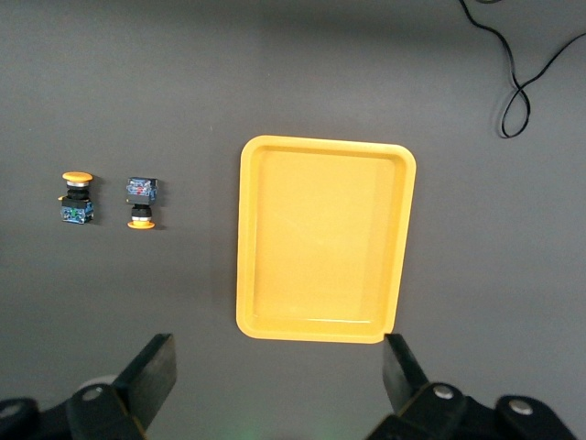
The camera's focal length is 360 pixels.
<question>Does the yellow tray fit in 0.4 m of space side to side? Answer yes or no.</question>
<answer>Yes.</answer>
<question>What's the camera depth reading for the yellow tray? In m, please.</question>
<answer>0.571 m.</answer>
